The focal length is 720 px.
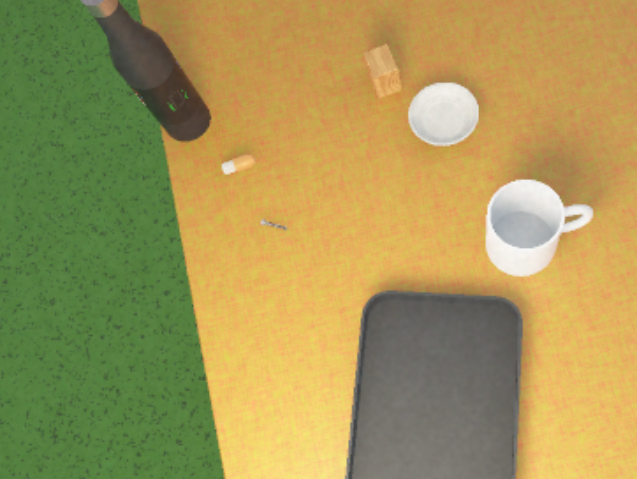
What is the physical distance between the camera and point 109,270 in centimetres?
193.6

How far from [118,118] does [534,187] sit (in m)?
1.566

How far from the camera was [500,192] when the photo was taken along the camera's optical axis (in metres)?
0.756

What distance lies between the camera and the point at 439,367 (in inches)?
30.54

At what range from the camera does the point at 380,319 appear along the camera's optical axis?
81.0cm

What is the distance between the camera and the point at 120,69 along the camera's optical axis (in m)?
0.824

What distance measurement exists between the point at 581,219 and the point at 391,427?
310 millimetres

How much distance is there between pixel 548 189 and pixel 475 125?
0.165 m

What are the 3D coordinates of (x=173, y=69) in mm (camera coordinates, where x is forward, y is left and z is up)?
(849, 157, 184)

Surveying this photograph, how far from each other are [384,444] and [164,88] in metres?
0.463

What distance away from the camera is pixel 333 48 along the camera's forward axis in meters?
0.956

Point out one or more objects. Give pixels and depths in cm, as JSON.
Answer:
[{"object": "bottle", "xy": [146, 66], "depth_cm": 81.7}, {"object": "bowl", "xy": [444, 113], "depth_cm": 88.7}, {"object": "block", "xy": [382, 71], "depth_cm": 87.7}, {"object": "mug", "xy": [528, 226], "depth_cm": 81.2}]

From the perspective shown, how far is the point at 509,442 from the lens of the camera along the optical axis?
730 mm

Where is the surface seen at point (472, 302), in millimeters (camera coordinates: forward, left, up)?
(788, -172, -69)

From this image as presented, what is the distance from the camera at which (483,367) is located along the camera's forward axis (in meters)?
0.765
